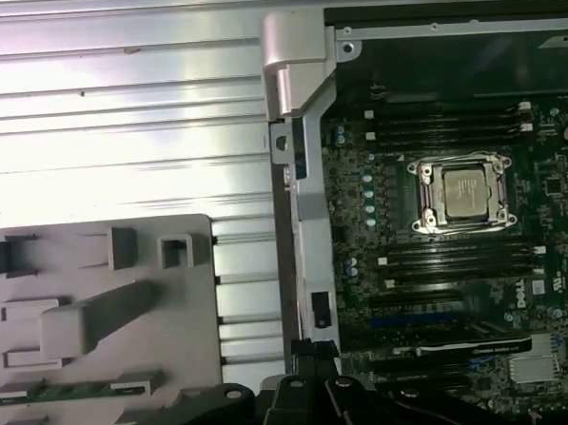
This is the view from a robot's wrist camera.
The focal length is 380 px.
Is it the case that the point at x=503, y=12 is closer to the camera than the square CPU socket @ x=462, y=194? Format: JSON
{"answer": true}
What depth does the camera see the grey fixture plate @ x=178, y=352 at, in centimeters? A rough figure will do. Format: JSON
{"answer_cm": 36}
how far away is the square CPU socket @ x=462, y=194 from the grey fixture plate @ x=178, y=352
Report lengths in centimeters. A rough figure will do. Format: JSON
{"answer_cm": 31}
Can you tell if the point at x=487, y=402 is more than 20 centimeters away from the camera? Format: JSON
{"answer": true}
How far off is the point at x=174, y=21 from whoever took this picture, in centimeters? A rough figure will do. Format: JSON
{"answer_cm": 38}
